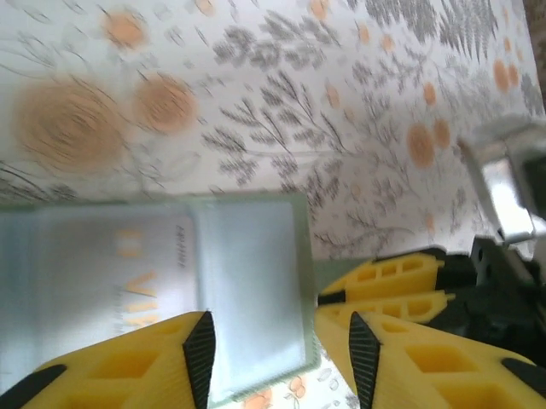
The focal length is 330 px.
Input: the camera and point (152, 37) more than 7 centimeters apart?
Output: Yes.
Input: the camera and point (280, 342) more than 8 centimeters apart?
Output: Yes.
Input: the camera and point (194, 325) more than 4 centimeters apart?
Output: Yes.
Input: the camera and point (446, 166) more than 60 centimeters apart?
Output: No.
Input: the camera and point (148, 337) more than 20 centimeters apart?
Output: No.
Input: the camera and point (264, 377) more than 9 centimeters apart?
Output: Yes.
